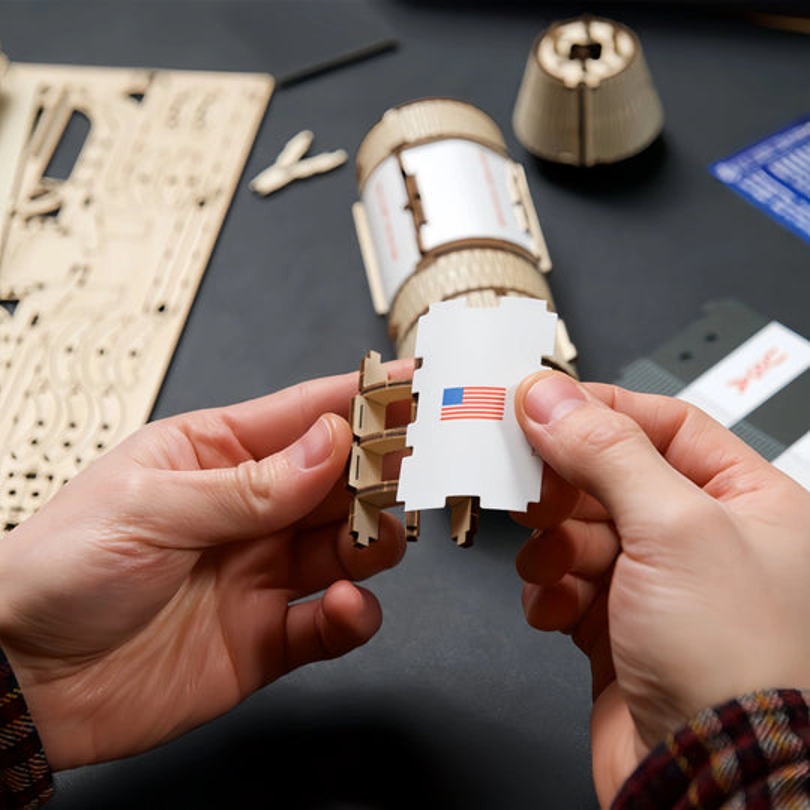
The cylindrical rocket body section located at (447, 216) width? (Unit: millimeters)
69 mm

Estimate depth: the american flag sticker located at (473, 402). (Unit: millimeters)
416 mm

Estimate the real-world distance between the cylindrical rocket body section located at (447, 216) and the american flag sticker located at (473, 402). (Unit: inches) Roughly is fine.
6 in

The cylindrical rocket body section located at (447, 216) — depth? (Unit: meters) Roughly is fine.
0.54 m

